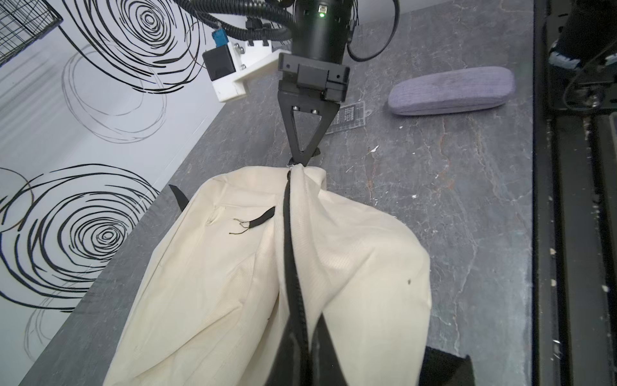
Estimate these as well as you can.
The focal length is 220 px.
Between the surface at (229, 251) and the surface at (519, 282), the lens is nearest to the surface at (519, 282).
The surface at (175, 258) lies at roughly 0.32 meters from the camera.
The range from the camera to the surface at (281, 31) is 0.21 meters.
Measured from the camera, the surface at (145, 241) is 0.48 meters away.
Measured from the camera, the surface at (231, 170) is 0.49 meters away.
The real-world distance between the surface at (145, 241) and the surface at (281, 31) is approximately 0.50 meters.
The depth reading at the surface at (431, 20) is 0.47 meters.
